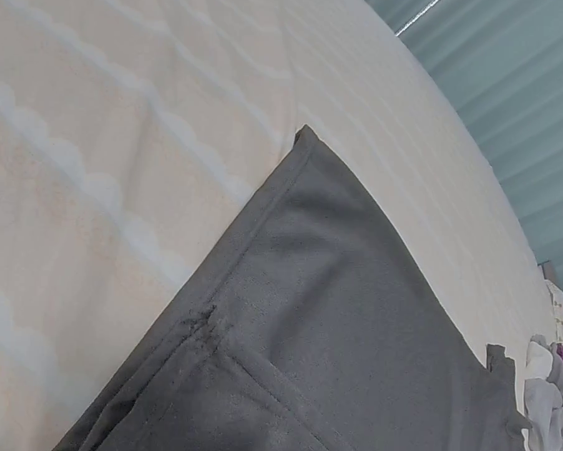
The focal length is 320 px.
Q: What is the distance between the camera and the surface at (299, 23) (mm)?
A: 464 millimeters
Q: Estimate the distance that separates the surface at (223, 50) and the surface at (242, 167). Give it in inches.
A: 5.4 inches
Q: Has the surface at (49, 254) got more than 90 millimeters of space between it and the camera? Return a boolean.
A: true
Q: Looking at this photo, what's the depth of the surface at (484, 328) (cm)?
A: 43.2 centimeters
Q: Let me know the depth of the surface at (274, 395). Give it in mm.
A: 157 millimeters
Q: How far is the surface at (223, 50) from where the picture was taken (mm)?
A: 287 millimeters
